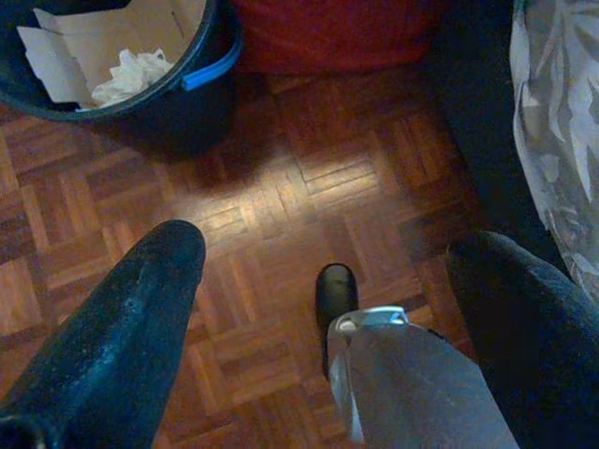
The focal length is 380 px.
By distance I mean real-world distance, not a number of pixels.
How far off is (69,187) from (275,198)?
36.7 centimetres

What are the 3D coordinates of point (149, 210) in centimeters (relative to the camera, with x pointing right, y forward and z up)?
(-25.9, 66.0, 2.5)

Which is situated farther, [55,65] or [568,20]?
[55,65]

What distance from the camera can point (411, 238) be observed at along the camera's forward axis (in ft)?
2.090

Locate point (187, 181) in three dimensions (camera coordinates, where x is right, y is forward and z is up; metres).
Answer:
(-0.194, 0.664, 0.075)

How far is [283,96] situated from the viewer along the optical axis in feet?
2.195

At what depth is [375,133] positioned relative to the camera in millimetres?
655

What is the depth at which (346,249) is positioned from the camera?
0.640 meters

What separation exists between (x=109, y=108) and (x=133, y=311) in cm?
36.3

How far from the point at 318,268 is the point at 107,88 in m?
0.412

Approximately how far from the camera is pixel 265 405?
2.050ft

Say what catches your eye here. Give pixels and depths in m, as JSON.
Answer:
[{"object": "parquet floor", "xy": [309, 179], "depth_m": 0.654}]

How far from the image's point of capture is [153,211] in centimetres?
66.0

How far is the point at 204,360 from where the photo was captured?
0.637m

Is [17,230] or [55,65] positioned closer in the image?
[55,65]

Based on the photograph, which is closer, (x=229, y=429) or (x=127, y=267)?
(x=127, y=267)

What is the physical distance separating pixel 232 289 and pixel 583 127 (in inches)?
20.47

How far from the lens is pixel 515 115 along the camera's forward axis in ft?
1.404
